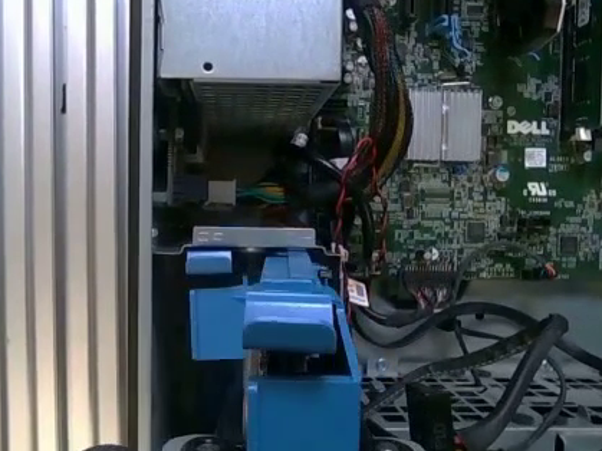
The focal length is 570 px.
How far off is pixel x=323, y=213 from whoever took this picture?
0.296 metres

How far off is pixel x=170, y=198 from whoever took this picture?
0.211 metres

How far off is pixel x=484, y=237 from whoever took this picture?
0.360 metres

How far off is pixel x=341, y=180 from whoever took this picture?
0.282 metres

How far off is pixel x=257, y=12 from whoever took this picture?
0.194 metres

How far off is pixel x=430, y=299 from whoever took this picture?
0.351 metres

